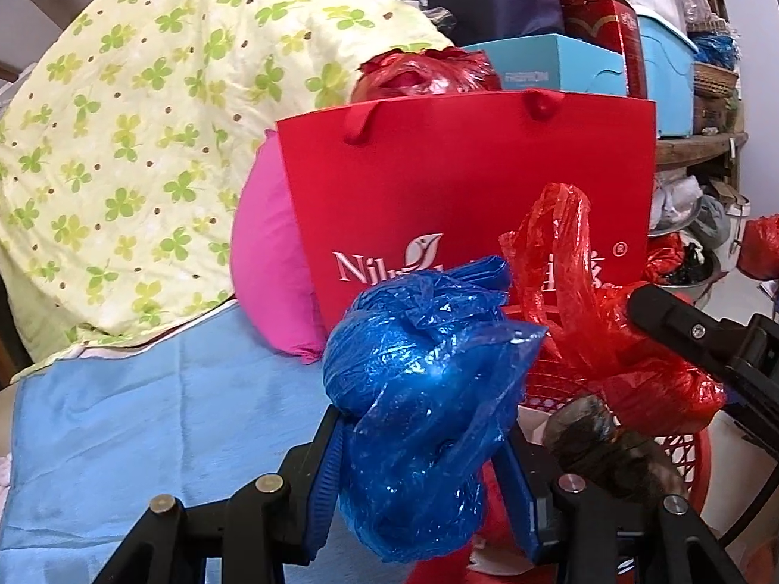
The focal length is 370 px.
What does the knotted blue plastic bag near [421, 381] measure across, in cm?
5.8 cm
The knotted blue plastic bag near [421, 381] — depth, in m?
0.093 m
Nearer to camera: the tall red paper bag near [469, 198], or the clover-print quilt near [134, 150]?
the tall red paper bag
